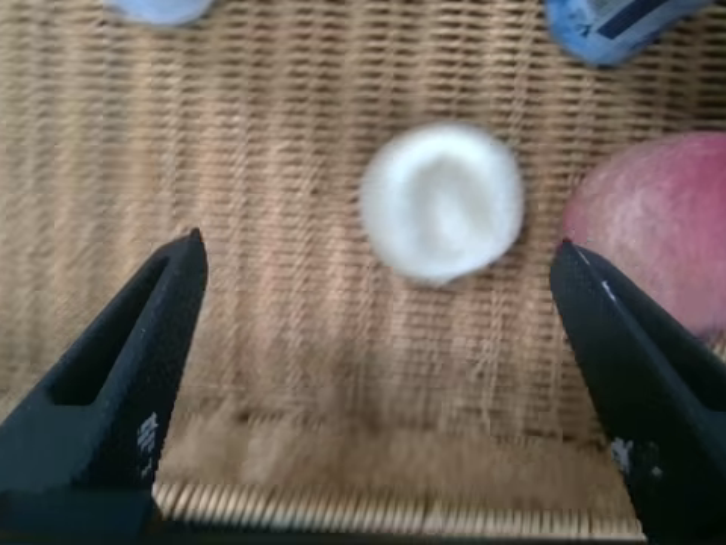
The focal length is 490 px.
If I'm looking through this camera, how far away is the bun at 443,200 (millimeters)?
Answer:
173 mm
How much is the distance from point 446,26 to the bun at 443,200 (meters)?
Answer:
0.084 m
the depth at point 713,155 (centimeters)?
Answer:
15.1 cm
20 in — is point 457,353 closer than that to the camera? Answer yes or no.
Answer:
yes
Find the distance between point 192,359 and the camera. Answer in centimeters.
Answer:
20.6 cm
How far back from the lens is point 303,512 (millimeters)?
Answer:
144 mm
